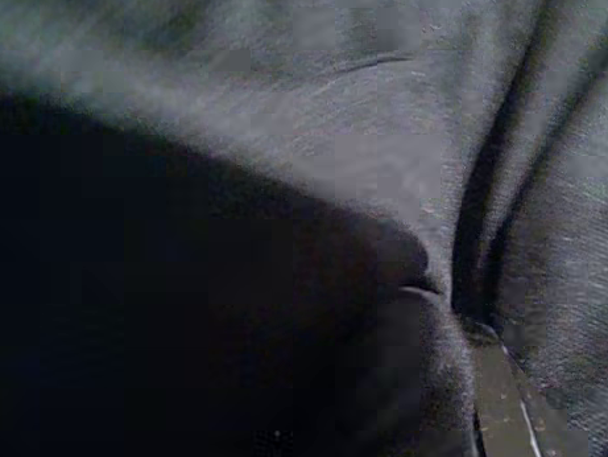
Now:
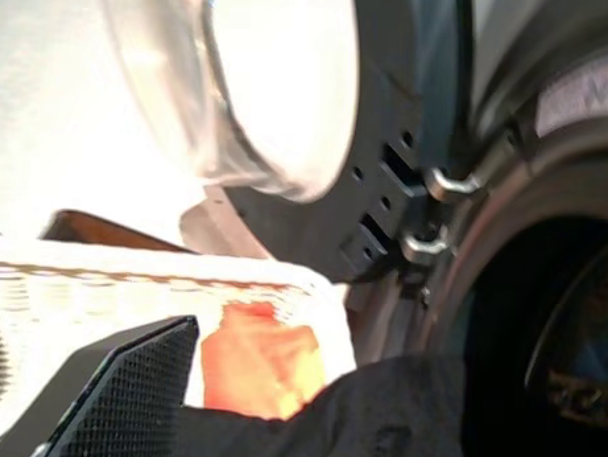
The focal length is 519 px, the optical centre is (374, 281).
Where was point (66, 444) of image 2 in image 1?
on the gripper
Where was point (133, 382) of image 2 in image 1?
on the gripper
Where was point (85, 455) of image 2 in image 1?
on the gripper
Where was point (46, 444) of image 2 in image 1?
on the gripper
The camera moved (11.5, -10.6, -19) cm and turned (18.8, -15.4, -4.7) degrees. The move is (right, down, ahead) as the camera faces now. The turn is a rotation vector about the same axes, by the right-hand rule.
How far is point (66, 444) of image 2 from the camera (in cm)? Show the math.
Same point in image 1: it moves with the camera, so can't triangulate
Depth ~ 6.5 cm
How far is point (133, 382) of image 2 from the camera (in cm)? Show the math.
Same point in image 1: it moves with the camera, so can't triangulate
Depth ~ 8.2 cm
